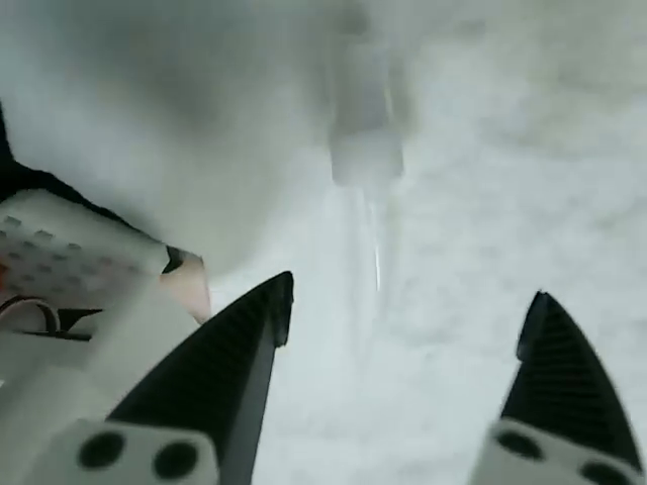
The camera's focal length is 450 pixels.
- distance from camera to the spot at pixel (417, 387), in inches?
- Roughly 8.2 in from the viewpoint.
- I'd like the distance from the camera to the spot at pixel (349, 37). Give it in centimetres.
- Estimated at 14.2 cm.
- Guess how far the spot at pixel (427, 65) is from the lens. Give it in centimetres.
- 14.4 cm.
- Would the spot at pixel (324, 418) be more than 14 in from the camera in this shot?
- no
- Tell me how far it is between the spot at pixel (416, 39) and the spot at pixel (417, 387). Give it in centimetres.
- approx 14.6 cm
